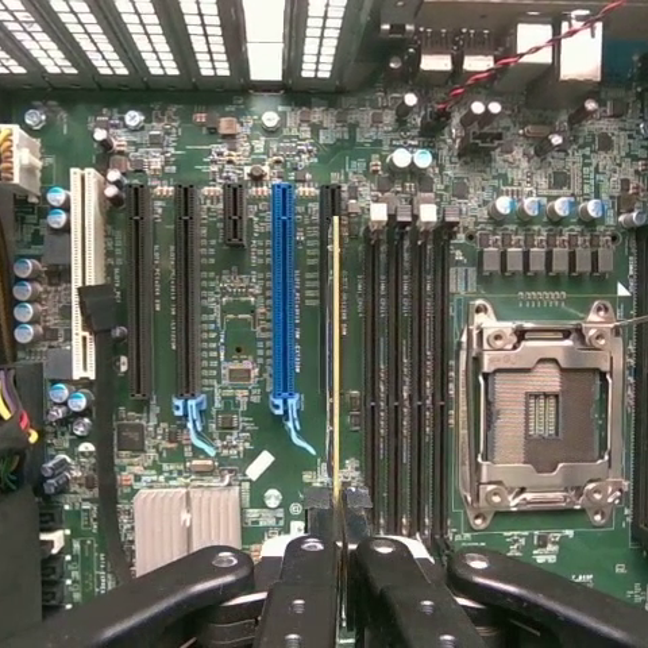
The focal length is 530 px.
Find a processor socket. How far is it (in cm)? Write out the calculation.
Location: (540, 384)
Edges: (539, 323), (541, 510)
Apparent size = √((541 − 539)² + (510 − 323)²) = 187 px
Physical size ≈ 8.4 cm
Depth = focal length × physical size / apparent size = 530 × 8.4 / 187 = 23.8 cm
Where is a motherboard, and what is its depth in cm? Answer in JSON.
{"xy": [375, 304], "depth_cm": 23.3}
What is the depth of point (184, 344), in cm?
22.3
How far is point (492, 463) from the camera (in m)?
0.23
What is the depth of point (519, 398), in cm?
23.6
